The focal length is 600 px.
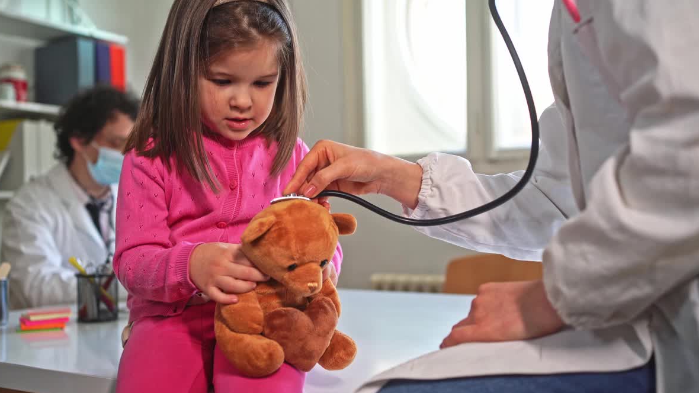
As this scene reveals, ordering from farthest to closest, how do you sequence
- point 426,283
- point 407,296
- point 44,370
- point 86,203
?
point 426,283, point 86,203, point 407,296, point 44,370

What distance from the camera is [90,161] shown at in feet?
7.50

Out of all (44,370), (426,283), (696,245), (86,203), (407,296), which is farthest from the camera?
(426,283)

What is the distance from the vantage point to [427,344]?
1115 mm

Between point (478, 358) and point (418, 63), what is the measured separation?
2.63 meters

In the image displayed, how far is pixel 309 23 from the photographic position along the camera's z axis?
3190mm

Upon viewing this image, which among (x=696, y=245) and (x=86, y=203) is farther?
(x=86, y=203)

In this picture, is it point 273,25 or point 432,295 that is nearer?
point 273,25

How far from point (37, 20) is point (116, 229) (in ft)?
7.63

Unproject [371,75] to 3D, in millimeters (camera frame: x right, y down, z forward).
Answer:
(110, -619, 3084)

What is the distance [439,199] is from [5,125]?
262cm

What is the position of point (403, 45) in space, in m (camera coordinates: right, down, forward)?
(0.27, -0.77, 3.09)

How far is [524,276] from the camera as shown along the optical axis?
1.95 metres

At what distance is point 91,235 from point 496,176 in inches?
71.3

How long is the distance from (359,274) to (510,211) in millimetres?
2220

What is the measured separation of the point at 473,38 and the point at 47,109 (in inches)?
79.4

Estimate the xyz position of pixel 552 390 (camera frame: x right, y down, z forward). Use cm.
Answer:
(19, 18, 56)

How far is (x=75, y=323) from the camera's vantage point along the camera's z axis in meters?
1.42

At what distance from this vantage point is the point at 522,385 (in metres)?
0.57

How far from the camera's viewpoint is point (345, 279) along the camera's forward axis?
3.12m

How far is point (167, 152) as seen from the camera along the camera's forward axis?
36.3 inches

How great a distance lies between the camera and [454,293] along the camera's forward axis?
2.16 meters

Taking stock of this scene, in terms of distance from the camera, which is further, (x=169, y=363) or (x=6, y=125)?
(x=6, y=125)
